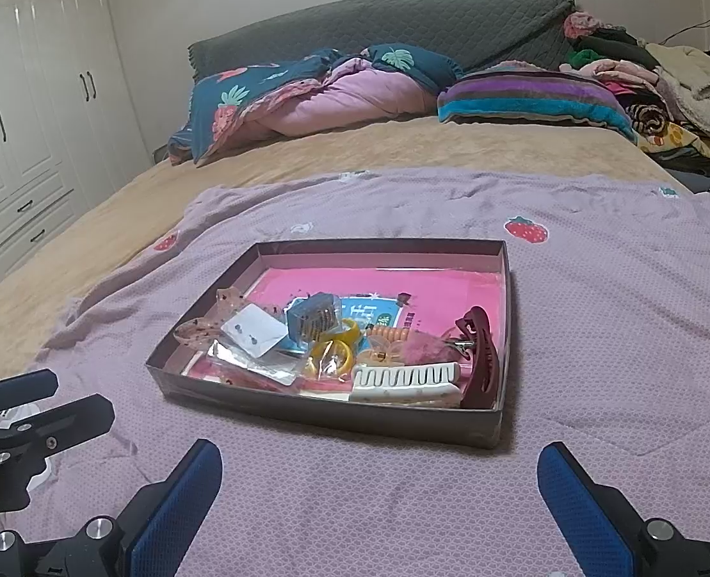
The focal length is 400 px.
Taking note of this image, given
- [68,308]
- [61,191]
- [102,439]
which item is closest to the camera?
[102,439]

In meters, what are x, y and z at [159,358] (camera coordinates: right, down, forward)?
(-0.186, 0.061, 0.335)

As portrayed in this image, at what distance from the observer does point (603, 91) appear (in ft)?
3.146

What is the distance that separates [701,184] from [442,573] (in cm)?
173.4

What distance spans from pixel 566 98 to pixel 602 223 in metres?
0.779

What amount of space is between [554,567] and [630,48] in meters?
1.968

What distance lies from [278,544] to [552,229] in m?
0.453

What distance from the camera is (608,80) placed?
1157mm

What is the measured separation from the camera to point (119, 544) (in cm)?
5.8

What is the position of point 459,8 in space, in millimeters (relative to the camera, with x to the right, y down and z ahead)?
(495, -1465, 1591)

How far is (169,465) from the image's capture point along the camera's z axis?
0.863 ft

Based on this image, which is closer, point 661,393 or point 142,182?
point 661,393

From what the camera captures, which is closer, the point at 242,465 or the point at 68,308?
the point at 242,465

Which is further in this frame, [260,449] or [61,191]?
[61,191]

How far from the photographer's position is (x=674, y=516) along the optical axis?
149 millimetres

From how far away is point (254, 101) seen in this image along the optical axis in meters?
1.221

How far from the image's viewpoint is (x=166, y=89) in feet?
7.569

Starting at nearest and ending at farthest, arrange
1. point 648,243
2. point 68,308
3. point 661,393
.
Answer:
point 661,393 → point 648,243 → point 68,308

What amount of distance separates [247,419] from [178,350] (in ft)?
0.404

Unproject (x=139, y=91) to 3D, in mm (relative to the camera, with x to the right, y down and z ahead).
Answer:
(-1602, -1504, 2339)

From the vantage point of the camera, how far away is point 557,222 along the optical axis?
1.526 ft

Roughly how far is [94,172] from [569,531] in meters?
2.909

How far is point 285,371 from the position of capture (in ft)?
1.021
